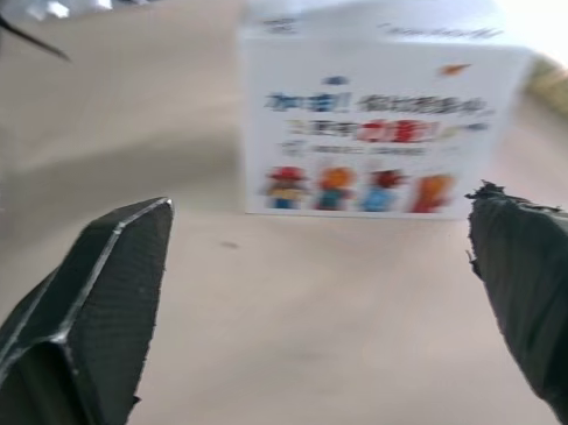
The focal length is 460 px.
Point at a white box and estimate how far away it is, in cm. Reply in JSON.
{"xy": [384, 75], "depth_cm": 28.0}
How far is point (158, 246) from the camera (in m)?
0.095
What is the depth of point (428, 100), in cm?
29.0
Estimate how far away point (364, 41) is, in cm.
26.7
